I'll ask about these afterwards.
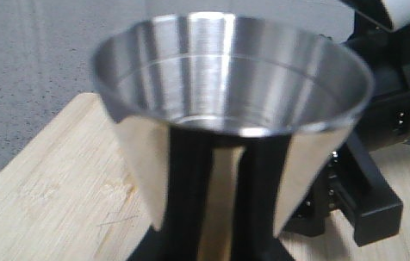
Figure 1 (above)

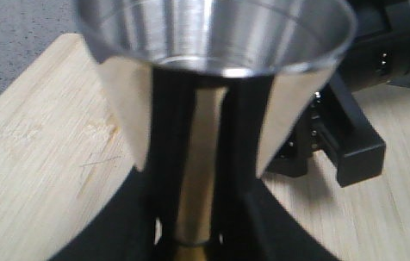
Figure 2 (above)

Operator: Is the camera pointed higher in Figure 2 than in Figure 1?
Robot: no
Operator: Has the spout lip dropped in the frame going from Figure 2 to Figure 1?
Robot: yes
